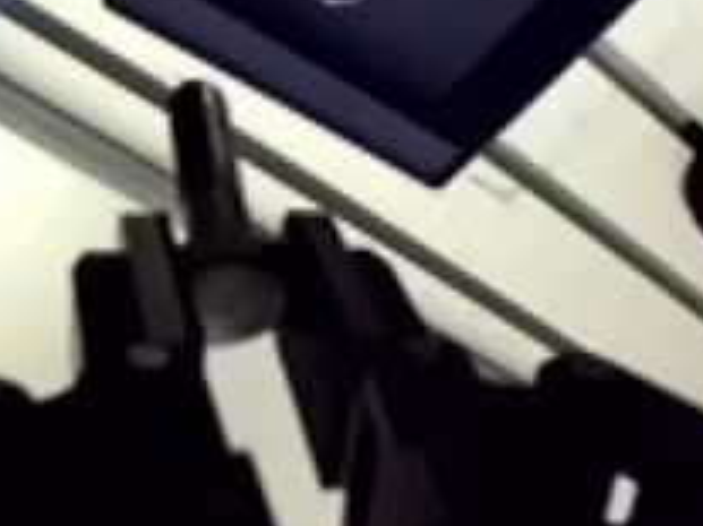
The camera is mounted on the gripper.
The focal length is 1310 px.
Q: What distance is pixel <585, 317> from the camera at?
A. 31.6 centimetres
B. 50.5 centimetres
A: B. 50.5 centimetres
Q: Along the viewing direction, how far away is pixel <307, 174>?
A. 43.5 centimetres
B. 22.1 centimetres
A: A. 43.5 centimetres
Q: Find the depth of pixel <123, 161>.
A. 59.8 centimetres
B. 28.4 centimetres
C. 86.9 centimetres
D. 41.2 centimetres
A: D. 41.2 centimetres
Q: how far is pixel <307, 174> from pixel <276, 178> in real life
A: 1.1 centimetres
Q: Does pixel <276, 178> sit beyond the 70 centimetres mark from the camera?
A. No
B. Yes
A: A. No
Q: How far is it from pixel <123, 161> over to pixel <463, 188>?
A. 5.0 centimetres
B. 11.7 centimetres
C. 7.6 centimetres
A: B. 11.7 centimetres
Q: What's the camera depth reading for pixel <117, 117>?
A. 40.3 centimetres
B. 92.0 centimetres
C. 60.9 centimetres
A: A. 40.3 centimetres
